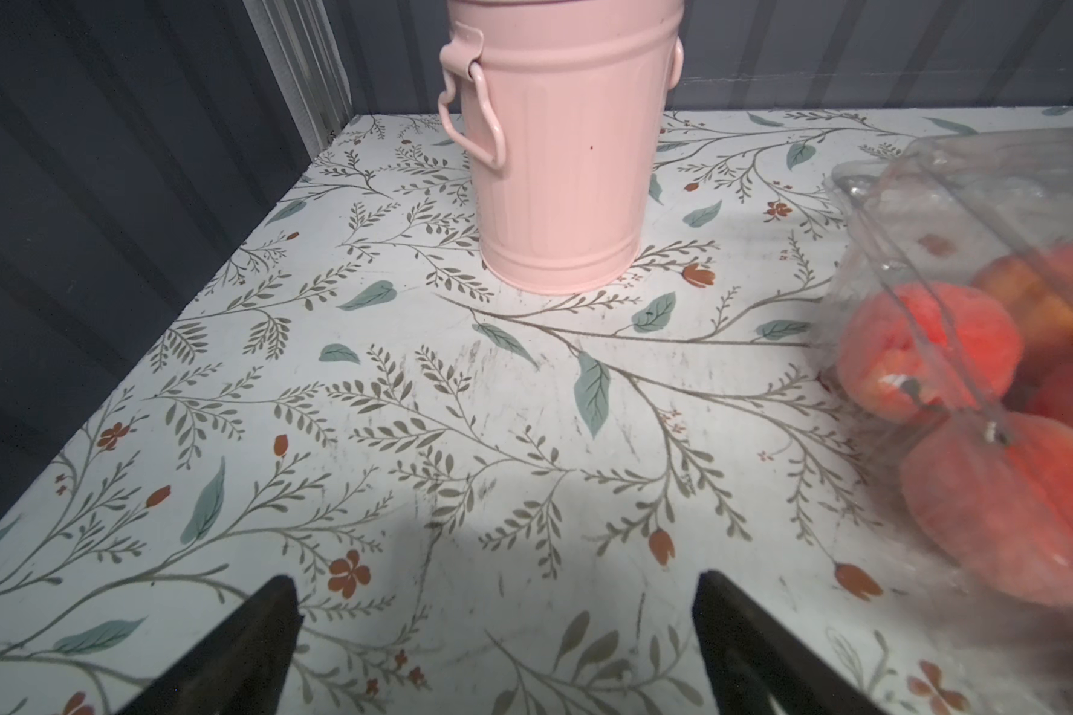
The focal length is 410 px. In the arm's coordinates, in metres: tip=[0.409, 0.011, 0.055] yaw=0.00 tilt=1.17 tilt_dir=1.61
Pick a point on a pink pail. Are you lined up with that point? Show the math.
Pink pail: pixel (566, 158)
Going straight down, the gripper lands at: (506, 627)
Offset right in the picture ≈ 0.033 m
Offset up in the picture ≈ 0.137 m
Picture right, in the arm's axes = (cos(yaw), sin(yaw)) = (cos(0.00), sin(0.00)) = (1.000, 0.000)
Picture up, in the arm's axes = (-sin(yaw), cos(yaw)) = (0.000, 1.000)
Move = offset right × picture right + offset up × picture up = 0.033 × (1.000, 0.000) + 0.137 × (0.000, 1.000) = (0.033, 0.137) m
Target = tip + move = (0.409, 0.011) + (0.033, 0.137) = (0.442, 0.148) m
Distance to move = √(0.033² + 0.137²) = 0.141 m
Lined up (within 0.02 m)? 0.141 ≥ 0.02, so no
